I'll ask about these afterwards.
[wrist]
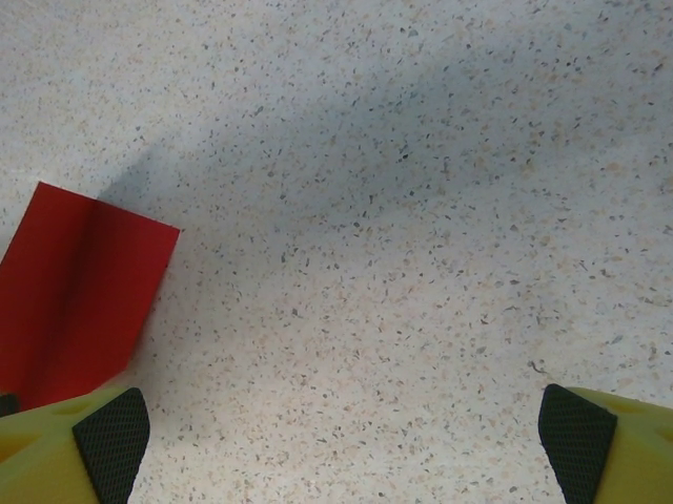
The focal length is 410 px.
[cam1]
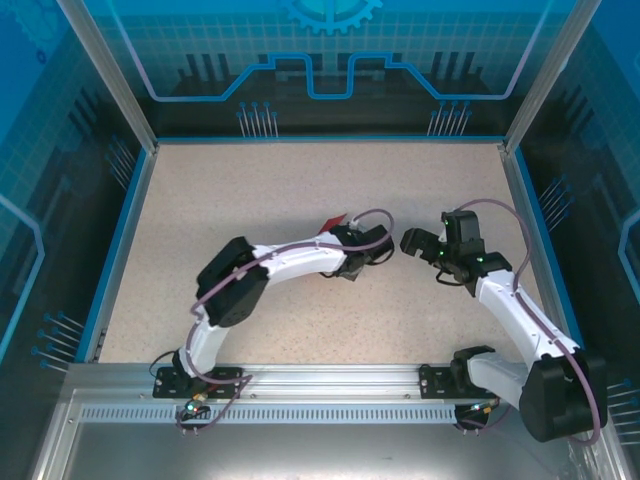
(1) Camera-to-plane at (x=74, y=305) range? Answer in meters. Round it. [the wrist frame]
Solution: Close to 0.28 metres.
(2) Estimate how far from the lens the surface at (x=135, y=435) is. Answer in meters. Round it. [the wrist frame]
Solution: Looks like 0.09 metres.
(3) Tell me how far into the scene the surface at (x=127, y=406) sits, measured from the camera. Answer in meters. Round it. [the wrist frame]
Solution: Depth: 0.09 metres.
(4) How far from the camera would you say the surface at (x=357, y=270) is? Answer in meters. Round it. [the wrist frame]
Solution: That's 0.22 metres.
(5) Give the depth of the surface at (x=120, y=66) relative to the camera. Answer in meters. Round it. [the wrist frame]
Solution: It's roughly 0.32 metres from the lens.
